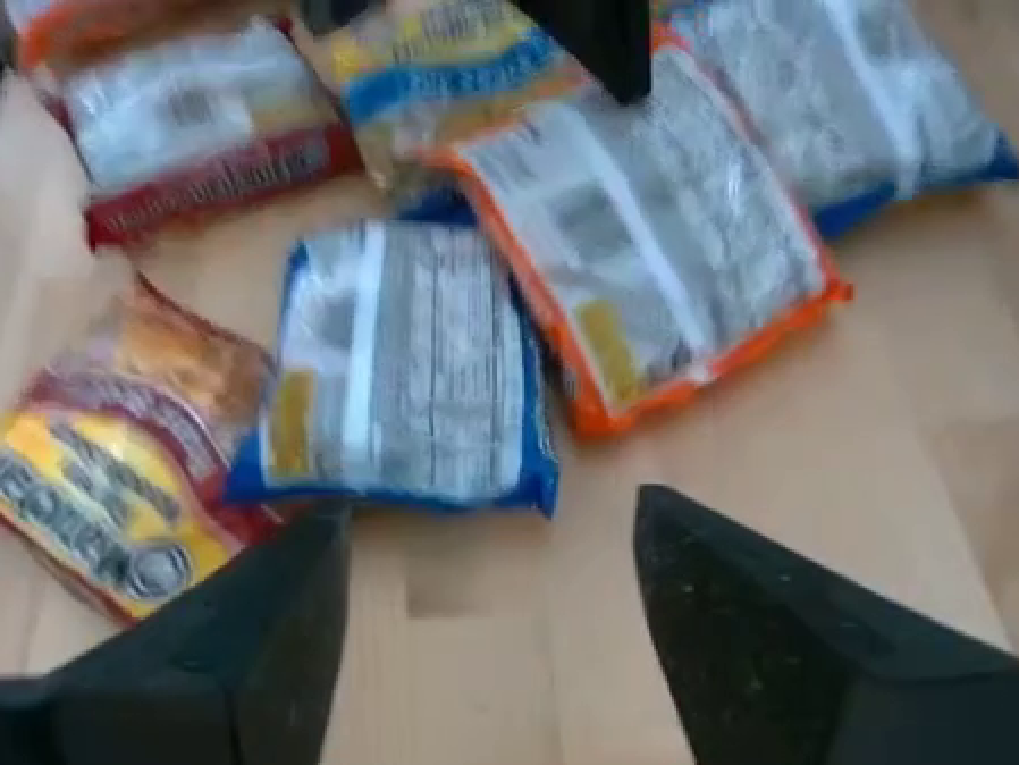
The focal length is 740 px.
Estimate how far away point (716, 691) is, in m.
0.083
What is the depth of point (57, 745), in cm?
3.6
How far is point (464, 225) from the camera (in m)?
0.298
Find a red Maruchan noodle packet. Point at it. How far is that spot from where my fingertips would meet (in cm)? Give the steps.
Where the fingertips would meet: pixel (492, 537), depth ≈ 10.9 cm
Red Maruchan noodle packet: pixel (96, 473), depth ≈ 26.1 cm
Ahead = object depth - fingertip depth = 26.1 - 10.9 = 15.2 cm
Right of the fingertips ≈ -12.5 cm
Down from the fingertips ≈ 0.3 cm
Total distance = √(ahead² + right² + down²) = √(15.2² + (-12.5)² + 0.3²) = 19.7 cm
